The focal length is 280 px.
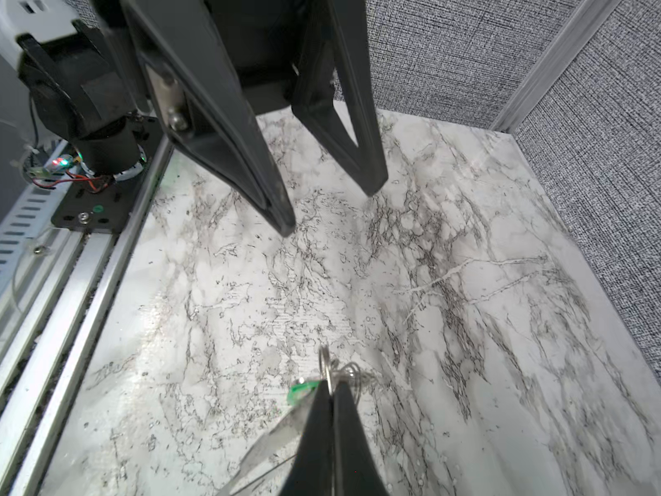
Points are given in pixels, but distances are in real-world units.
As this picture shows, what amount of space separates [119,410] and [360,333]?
0.24 m

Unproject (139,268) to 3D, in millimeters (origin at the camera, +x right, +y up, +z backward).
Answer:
(-218, -22, -322)

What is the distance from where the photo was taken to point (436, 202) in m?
0.48

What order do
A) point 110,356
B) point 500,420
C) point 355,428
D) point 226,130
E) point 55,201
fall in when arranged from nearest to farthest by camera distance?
point 355,428, point 226,130, point 110,356, point 500,420, point 55,201

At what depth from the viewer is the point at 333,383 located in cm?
9.2

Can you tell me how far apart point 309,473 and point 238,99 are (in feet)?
0.33

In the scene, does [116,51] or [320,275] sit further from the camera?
[320,275]

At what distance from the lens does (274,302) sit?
33.4 centimetres

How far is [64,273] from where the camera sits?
0.31m

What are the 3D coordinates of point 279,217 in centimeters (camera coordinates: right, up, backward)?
(-2.0, 1.2, -10.9)

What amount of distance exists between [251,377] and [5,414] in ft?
0.64

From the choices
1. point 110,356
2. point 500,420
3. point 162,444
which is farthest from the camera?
point 500,420

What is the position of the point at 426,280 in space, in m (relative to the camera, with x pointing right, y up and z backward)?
(0.137, -0.042, -0.396)

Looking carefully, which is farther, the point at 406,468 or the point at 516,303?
the point at 516,303

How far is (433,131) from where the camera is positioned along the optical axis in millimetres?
599

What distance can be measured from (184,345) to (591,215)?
0.70 meters

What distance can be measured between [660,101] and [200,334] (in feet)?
2.46

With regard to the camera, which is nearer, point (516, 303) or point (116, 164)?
point (116, 164)

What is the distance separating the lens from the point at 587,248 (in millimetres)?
517

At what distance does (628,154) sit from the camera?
47.1 centimetres

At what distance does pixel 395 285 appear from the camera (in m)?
0.38

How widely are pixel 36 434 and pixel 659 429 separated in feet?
2.21

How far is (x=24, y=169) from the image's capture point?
1.157 feet
